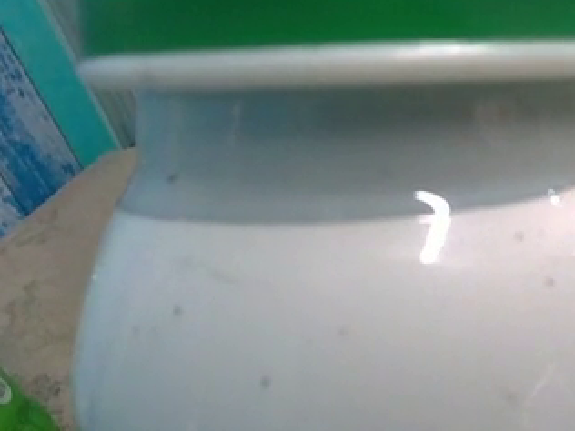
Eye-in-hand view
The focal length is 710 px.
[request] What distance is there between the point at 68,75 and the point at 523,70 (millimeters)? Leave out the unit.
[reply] 838
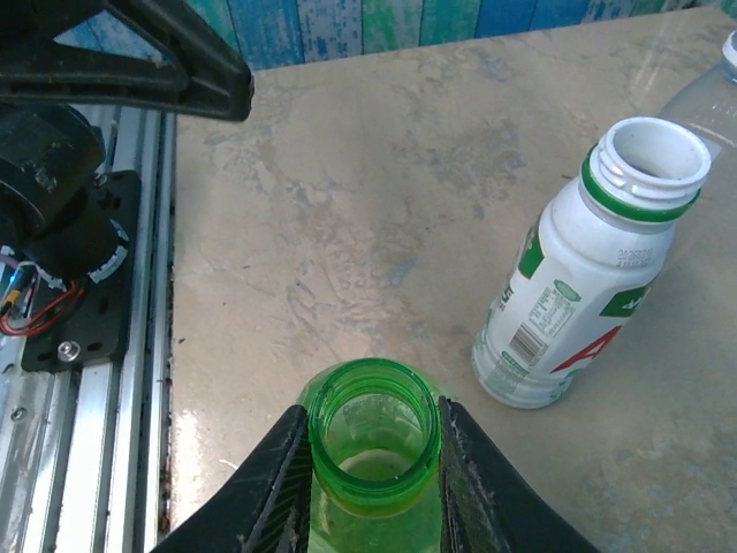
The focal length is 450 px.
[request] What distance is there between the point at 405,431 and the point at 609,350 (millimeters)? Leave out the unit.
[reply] 282
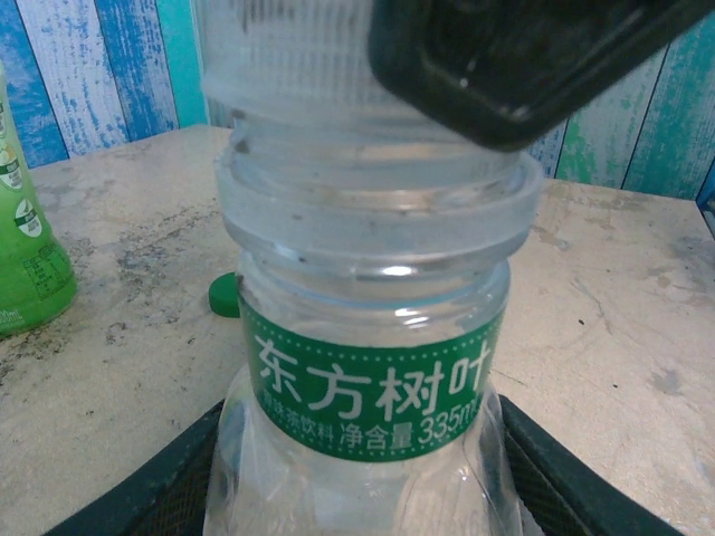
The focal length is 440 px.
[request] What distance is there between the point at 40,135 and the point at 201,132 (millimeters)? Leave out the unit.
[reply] 214
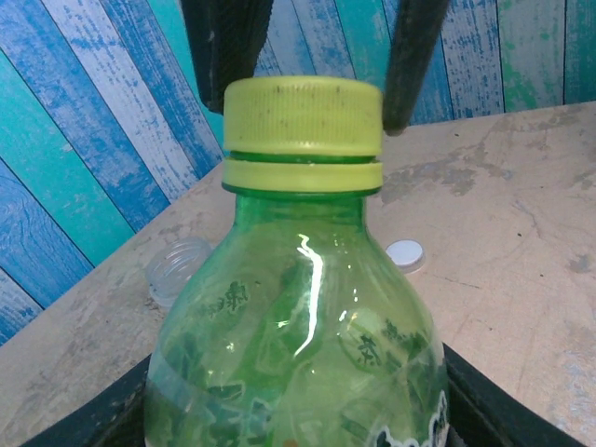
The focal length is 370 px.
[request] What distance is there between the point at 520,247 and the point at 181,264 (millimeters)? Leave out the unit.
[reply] 294
